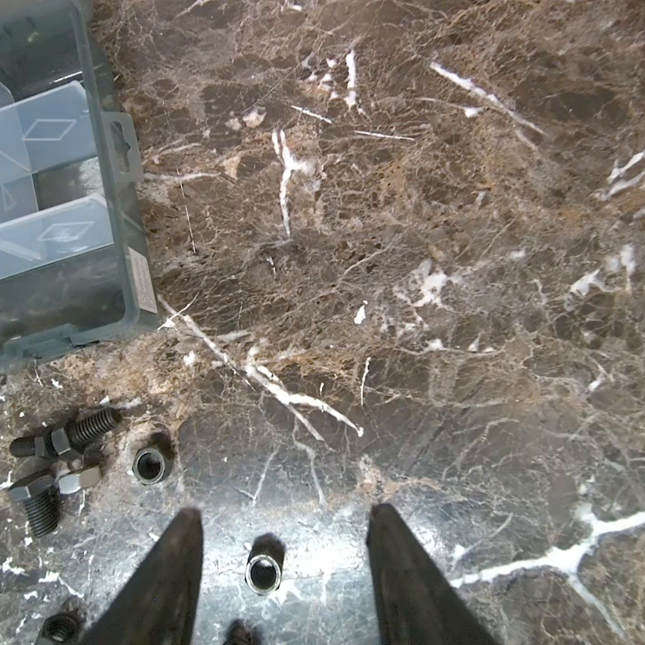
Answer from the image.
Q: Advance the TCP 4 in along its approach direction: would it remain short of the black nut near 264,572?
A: no
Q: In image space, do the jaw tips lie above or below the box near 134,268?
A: In the 2D image, the jaw tips are below the box near 134,268.
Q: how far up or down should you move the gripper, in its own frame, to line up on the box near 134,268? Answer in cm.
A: The up/down offset of the box near 134,268 from the tool axis, in the gripper frame, is 2.1 cm up.
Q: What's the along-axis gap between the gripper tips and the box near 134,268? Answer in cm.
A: In the pointing direction, the distance still to close between the jaws and the box near 134,268 is 13.2 cm.
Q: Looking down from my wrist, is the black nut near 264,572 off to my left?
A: yes
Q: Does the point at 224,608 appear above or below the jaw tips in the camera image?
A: In the camera image, the point at 224,608 is below the jaw tips.
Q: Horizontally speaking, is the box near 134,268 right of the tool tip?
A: no
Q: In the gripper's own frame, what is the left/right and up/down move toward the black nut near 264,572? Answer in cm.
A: The sideways and vertical offset from the gripper's axis to the black nut near 264,572 is 1.3 cm to the left and 12.8 cm down.
